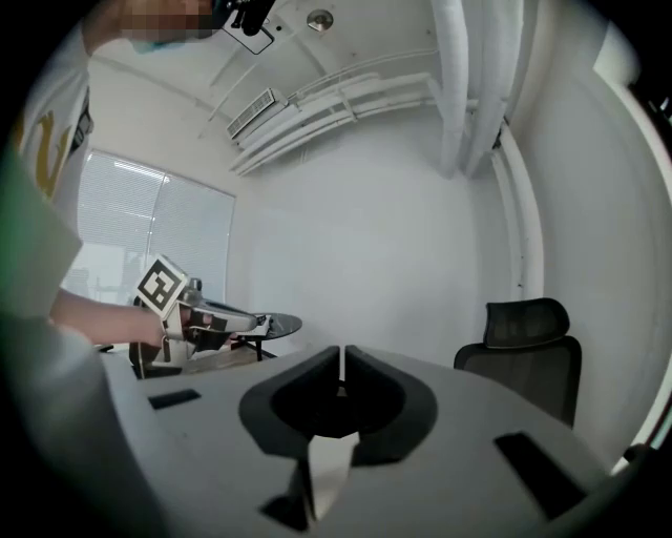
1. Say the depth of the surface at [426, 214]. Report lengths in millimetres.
1212 millimetres.
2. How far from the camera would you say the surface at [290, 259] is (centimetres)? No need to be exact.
187 centimetres.
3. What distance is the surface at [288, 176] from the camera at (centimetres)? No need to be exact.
204 centimetres.
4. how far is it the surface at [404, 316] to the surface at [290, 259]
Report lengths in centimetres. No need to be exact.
140 centimetres.
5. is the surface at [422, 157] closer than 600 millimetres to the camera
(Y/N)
N.
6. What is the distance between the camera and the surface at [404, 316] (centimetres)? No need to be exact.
125 centimetres.
